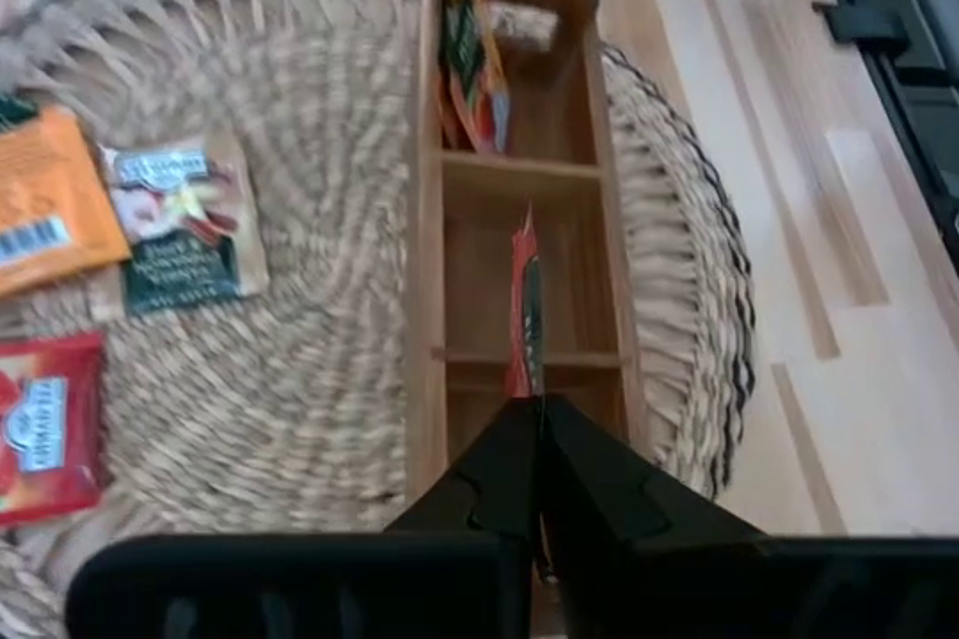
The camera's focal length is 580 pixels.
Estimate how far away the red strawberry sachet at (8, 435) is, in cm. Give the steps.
Real size ≈ 6.3 cm
Edge pixels: (8, 345), (8, 522)
Apparent size = 522 - 345 = 177 px
Depth = focal length · real size / apparent size = 580 · 6.3 / 177 = 20.6 cm
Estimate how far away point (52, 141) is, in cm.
22.7
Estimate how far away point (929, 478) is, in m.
0.279
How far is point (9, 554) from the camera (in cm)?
18.9
